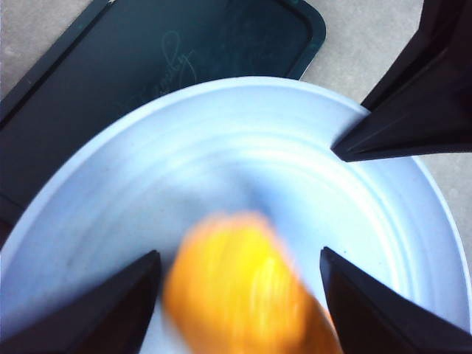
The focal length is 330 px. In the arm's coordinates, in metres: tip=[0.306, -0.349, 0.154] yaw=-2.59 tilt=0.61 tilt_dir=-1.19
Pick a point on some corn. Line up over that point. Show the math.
Corn: at (236, 288)
Where the gripper would land: (244, 257)
Offset right in the image: about -0.004 m
Offset up in the image: about -0.009 m
Image right, in the arm's axes = (cos(yaw), sin(yaw)) = (cos(-2.59), sin(-2.59)) = (-0.852, -0.524)
Image up, in the arm's axes = (-sin(yaw), cos(yaw)) = (0.524, -0.852)
Move = offset right * image right + offset up * image up = -0.004 * (-0.852, -0.524) + (-0.009) * (0.524, -0.852) = (-0.001, 0.010) m
Goal = tip + move = (0.306, -0.349) + (-0.001, 0.010) = (0.305, -0.339) m
Length of the move = sqrt((-0.001)^2 + 0.010^2) = 0.010 m
Lined up already (within 0.02 m)? 0.010 < 0.02, so yes
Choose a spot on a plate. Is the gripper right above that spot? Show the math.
Plate: at (259, 141)
Where the gripper would land: (244, 257)
Offset right in the image: about 0.009 m
Offset up in the image: about 0.051 m
Image right, in the arm's axes = (cos(yaw), sin(yaw)) = (cos(-2.59), sin(-2.59)) = (-0.852, -0.524)
Image up, in the arm's axes = (-sin(yaw), cos(yaw)) = (0.524, -0.852)
Move = offset right * image right + offset up * image up = 0.009 * (-0.852, -0.524) + 0.051 * (0.524, -0.852) = (0.019, -0.048) m
Goal = tip + move = (0.306, -0.349) + (0.019, -0.048) = (0.325, -0.397) m
Length of the move = sqrt(0.019^2 + (-0.048)^2) = 0.052 m
Lined up (within 0.02 m)? 0.052 >= 0.02, so no
